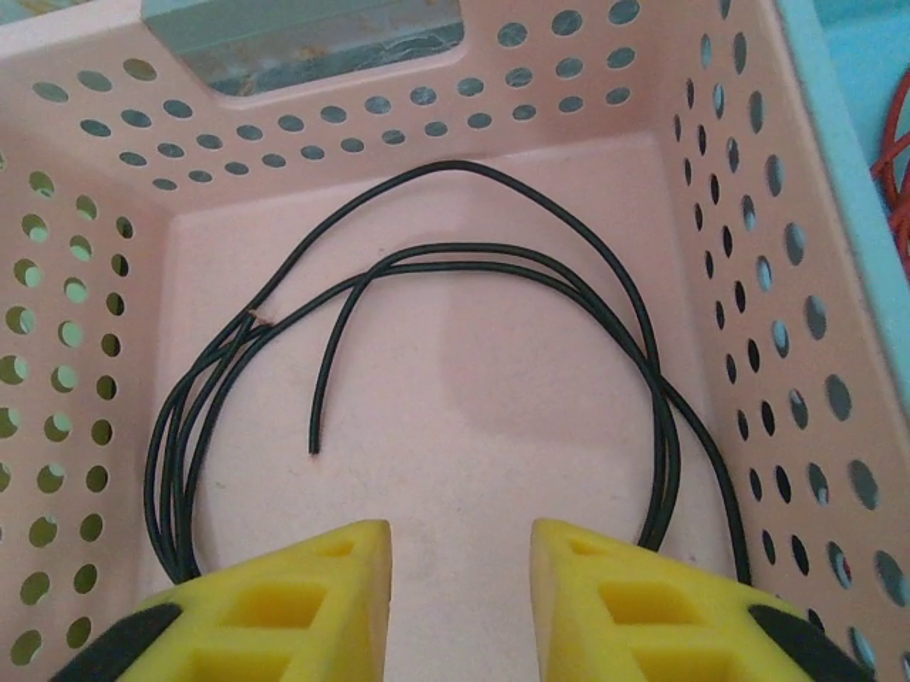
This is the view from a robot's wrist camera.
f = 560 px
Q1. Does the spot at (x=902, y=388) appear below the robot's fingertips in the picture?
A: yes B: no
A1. B: no

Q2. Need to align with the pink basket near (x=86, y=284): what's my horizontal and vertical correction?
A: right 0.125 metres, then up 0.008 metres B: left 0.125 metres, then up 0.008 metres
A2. B: left 0.125 metres, then up 0.008 metres

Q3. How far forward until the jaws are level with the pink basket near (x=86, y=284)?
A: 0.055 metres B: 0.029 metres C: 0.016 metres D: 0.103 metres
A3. D: 0.103 metres

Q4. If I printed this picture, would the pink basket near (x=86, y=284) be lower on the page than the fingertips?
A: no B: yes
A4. A: no

